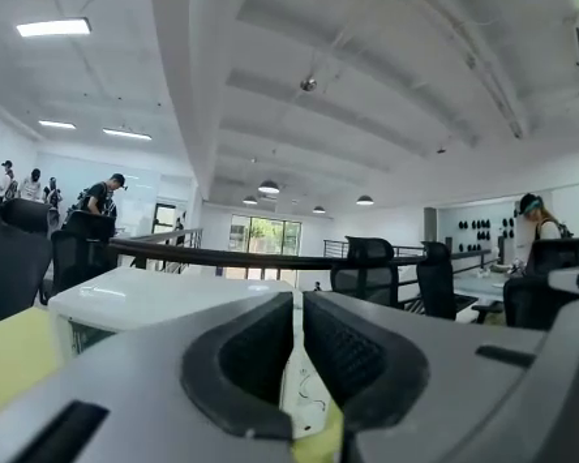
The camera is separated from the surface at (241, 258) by 3 feet.
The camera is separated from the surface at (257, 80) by 9 feet.
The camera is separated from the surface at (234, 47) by 6 feet.
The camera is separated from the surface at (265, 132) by 13 feet.
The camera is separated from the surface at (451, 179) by 14 feet.
